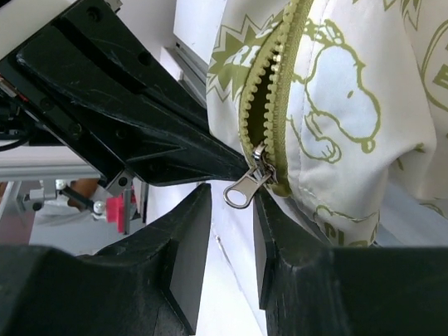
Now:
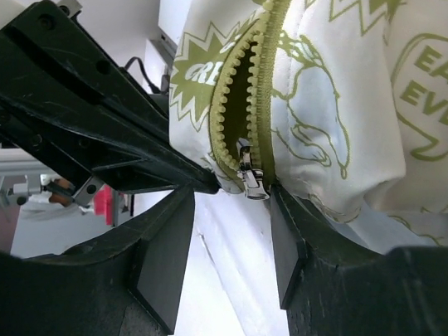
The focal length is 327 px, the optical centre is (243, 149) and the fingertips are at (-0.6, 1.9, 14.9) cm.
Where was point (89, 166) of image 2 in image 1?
[124, 157]
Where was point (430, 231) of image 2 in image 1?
out of view
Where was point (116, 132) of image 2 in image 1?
[158, 120]
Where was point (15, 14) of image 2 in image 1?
[63, 7]
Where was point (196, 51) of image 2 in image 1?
[232, 43]
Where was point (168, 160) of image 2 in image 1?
[208, 147]
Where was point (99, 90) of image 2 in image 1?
[142, 80]
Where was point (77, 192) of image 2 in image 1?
[108, 184]
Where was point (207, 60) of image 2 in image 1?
[243, 45]
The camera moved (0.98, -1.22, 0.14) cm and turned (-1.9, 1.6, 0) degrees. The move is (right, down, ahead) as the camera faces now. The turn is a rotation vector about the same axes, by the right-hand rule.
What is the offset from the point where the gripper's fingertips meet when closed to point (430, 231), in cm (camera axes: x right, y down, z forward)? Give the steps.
In image 1: out of view, so can't triangulate
Estimated depth ≈ 13.2 cm
Right of the camera ≈ 7.7 cm
Down from the camera ≈ 3.3 cm
From the fingertips = (right, down, depth) − fingertips = (7.7, 3.3, 13.2) − (-0.6, 1.9, 14.9) = (8.3, 1.4, -1.7) cm
Between the fingers? no
